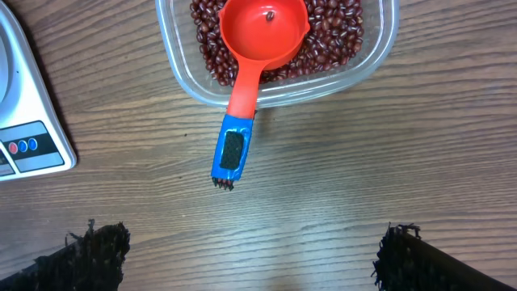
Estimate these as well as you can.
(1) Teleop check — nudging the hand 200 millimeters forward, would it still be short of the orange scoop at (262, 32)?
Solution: No.
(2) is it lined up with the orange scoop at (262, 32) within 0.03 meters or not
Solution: No.
